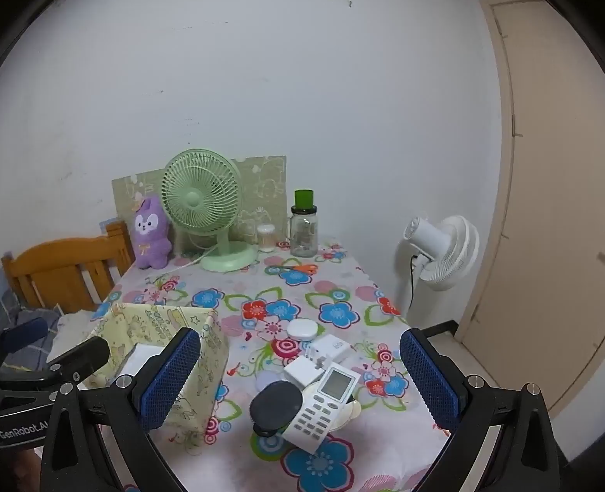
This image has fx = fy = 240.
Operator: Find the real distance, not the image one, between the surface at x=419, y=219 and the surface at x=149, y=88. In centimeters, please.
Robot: I get 98.3 centimeters.
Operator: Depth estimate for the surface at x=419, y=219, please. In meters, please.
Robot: About 0.733 meters from the camera.
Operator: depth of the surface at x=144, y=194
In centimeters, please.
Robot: About 64.3 centimeters from the camera.
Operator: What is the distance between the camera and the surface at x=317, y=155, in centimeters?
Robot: Estimated at 72.6 centimeters.
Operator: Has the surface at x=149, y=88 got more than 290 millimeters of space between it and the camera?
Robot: yes
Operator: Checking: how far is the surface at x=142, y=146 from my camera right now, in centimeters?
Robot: Around 58.5 centimeters.
